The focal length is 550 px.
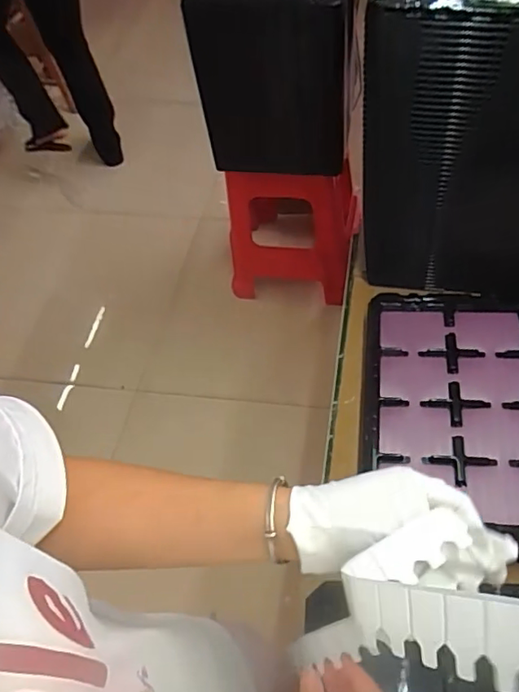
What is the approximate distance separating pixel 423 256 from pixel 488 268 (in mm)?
106

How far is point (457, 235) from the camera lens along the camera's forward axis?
2.795 feet

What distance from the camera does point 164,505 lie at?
1.311ft

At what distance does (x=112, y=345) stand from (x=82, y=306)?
201 mm

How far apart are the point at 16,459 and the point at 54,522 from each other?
0.181ft

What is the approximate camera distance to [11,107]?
232.8 cm

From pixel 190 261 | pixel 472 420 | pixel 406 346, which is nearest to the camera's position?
pixel 472 420

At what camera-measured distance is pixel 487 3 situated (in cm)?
55.4

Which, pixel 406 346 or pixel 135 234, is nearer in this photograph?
pixel 406 346

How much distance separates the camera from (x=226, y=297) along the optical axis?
6.822 ft

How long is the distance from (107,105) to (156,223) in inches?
15.92

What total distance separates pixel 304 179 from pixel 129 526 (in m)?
1.298

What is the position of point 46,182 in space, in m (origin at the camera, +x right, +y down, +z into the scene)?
(-0.773, -0.592, 2.215)

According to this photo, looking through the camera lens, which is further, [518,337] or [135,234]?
[135,234]

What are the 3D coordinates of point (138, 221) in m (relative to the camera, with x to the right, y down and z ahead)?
(-0.433, -0.449, 2.146)

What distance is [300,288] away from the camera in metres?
1.766

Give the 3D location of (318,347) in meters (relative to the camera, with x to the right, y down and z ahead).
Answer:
(0.211, 0.010, 1.936)

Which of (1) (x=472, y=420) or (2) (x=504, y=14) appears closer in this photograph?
(2) (x=504, y=14)

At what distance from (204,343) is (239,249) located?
60.5cm

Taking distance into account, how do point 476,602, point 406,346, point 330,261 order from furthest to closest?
1. point 330,261
2. point 406,346
3. point 476,602

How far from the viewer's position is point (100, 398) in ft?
5.692

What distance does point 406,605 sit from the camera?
8.55 inches

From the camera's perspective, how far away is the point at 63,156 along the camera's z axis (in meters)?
2.350
